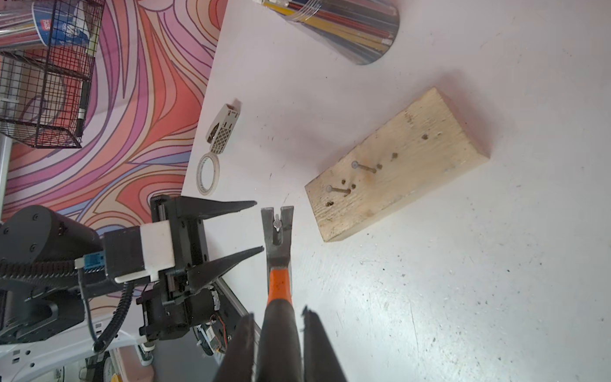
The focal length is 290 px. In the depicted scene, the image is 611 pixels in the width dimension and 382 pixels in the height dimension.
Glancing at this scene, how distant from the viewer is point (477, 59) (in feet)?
1.048

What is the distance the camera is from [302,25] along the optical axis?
0.318 metres

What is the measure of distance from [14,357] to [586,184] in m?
0.697

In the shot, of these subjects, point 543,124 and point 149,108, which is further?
point 149,108

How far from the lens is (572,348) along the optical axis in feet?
0.893

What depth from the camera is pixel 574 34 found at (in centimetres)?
27.0

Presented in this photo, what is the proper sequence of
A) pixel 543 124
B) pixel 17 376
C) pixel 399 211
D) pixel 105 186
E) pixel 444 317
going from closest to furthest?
pixel 543 124 < pixel 444 317 < pixel 399 211 < pixel 17 376 < pixel 105 186

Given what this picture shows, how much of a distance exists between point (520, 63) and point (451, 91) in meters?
0.063

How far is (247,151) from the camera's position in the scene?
58.8cm

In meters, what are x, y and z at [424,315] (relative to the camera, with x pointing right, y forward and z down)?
(0.129, 0.350, 0.126)

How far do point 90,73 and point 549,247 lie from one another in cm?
66.1

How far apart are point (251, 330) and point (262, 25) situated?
61.3 centimetres

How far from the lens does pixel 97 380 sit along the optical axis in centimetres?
113.8

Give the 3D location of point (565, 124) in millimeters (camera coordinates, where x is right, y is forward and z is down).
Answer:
(227, 274, -56)

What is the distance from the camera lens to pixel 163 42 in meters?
0.630

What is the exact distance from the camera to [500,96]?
0.305m

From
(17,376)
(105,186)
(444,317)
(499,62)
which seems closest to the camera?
(499,62)

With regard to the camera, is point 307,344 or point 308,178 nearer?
point 307,344

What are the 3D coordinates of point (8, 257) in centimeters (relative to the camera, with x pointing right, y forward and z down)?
(-25.1, 23.2, 5.2)

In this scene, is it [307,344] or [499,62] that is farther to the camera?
[499,62]

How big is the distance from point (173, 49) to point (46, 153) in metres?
0.340

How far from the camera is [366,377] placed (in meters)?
0.395

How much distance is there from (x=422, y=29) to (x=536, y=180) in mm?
202
